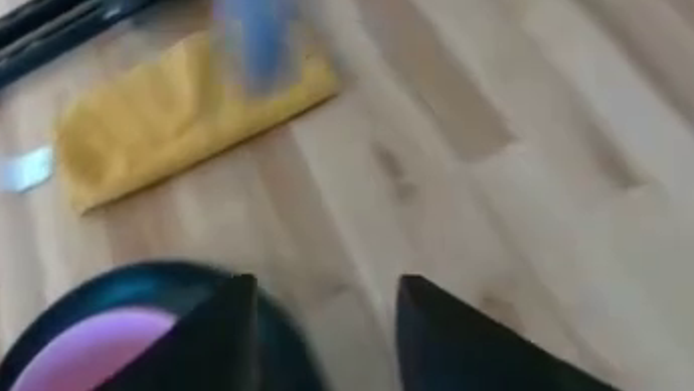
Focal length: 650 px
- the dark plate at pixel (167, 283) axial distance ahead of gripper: 301 mm
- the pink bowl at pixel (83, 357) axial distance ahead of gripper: 224 mm
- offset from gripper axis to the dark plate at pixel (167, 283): left by 87 mm; down by 152 mm
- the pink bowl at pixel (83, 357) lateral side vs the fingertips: left
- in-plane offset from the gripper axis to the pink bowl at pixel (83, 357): left by 124 mm; down by 160 mm
